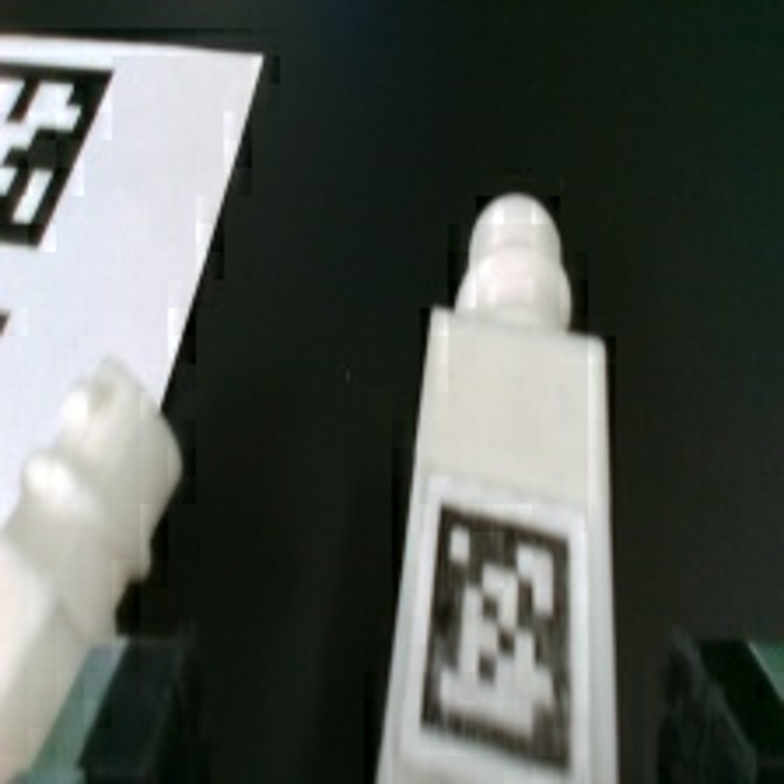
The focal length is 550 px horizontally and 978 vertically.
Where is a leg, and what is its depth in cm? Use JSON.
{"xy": [509, 439], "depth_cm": 8.9}
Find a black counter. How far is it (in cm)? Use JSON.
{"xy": [316, 421], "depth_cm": 13.0}
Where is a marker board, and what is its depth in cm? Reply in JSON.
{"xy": [106, 194], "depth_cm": 16.3}
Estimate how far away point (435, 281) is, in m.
0.145
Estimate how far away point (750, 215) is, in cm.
15.0
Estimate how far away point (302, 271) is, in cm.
14.9
